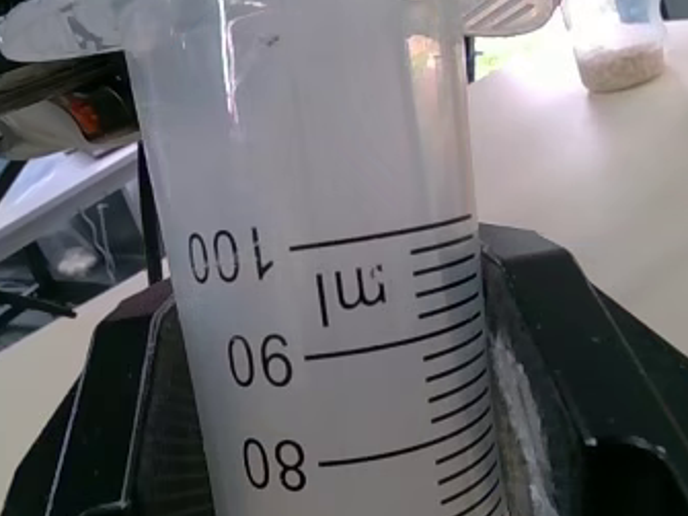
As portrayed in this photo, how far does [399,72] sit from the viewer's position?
0.245 feet

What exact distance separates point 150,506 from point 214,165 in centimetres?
3.1

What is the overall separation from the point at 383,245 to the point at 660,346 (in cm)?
2.5

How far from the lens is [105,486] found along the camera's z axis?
61 millimetres

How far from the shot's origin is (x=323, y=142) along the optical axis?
0.239ft

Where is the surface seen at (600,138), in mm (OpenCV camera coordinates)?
(178, -84, 586)

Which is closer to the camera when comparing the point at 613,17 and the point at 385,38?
the point at 385,38

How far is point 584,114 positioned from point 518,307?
59.9 cm

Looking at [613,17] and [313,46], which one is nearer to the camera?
[313,46]

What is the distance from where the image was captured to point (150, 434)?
66 mm

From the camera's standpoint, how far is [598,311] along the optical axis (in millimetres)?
74

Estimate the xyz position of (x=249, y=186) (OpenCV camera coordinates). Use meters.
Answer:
(-0.009, -0.007, 0.074)

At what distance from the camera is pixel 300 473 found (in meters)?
0.077

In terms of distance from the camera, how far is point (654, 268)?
416mm

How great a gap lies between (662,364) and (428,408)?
0.021 meters

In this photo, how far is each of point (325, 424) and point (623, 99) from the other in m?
0.613

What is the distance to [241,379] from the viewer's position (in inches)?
3.02

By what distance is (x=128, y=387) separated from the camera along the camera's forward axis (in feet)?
0.231

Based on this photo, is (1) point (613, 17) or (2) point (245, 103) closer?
(2) point (245, 103)

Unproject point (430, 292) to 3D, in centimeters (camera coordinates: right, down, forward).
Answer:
(0.8, 0.3, 7.7)
